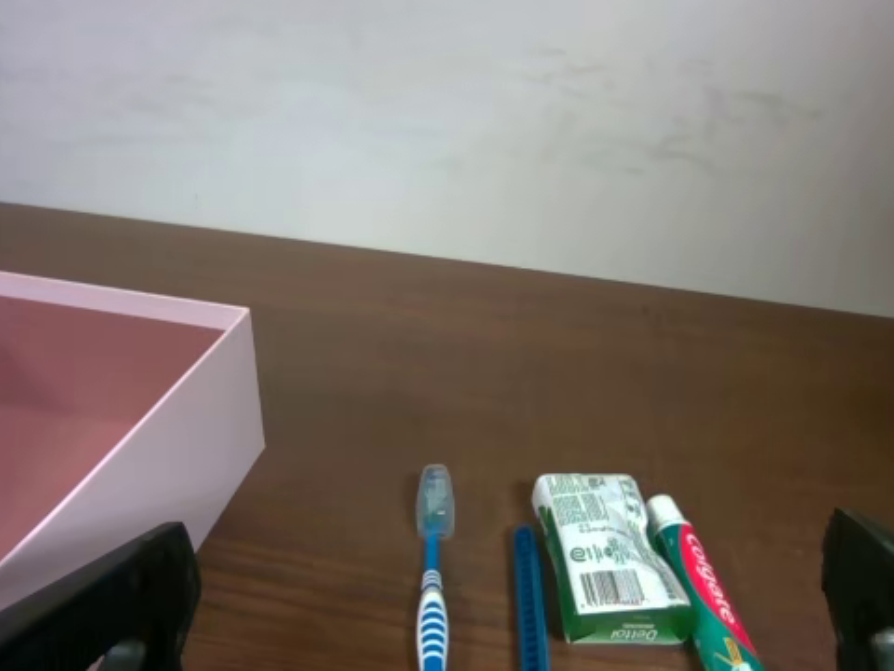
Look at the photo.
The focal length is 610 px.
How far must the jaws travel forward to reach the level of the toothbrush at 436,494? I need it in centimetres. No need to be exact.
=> 17 centimetres
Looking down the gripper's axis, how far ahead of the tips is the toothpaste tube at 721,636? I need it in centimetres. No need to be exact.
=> 11 centimetres
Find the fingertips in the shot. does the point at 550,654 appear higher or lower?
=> lower
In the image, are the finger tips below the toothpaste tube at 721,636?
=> no
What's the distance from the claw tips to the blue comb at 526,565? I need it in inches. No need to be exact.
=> 8 inches
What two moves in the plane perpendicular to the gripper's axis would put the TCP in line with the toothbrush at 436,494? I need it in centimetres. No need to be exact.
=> 3 centimetres left, 13 centimetres down
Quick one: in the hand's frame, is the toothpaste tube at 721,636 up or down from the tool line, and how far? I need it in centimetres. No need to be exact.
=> 15 centimetres down
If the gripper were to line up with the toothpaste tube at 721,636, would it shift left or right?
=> right
